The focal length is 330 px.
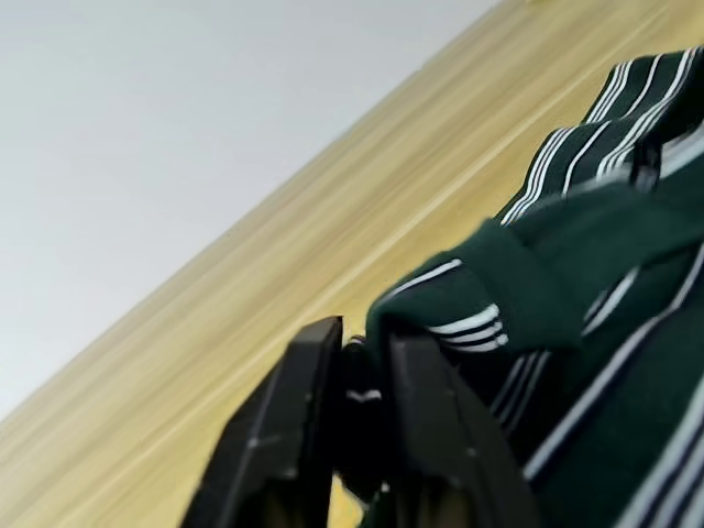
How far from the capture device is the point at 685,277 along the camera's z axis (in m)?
0.130

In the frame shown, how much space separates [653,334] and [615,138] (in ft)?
0.505

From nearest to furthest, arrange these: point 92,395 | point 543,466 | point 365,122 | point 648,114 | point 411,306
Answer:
point 411,306 < point 543,466 < point 648,114 < point 92,395 < point 365,122

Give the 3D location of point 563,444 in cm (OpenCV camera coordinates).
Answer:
(7.0, 5.4, 11.3)

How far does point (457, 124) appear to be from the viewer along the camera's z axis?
0.357m

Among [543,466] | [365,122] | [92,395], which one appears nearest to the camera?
[543,466]

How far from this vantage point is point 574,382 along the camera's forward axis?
0.119 m

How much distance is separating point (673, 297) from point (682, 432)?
0.053 meters

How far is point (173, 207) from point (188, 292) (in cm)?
12.2

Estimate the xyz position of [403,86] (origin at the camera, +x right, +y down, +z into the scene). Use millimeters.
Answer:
(72, -311, 520)

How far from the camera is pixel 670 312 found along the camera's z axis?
124mm

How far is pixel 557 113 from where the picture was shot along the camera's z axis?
28.2 centimetres

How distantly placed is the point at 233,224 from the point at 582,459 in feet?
1.639

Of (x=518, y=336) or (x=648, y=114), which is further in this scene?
(x=648, y=114)

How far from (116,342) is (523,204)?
53.8cm

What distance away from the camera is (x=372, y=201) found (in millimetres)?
348

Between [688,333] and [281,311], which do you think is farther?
[281,311]

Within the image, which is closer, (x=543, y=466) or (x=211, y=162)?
(x=543, y=466)

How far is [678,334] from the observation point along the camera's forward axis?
11.7 centimetres

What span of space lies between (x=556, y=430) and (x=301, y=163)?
0.482 meters

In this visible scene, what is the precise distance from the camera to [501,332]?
97 millimetres

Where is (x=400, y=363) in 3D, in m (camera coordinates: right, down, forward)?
(0.009, 0.016, 0.069)

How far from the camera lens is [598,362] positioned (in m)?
0.120
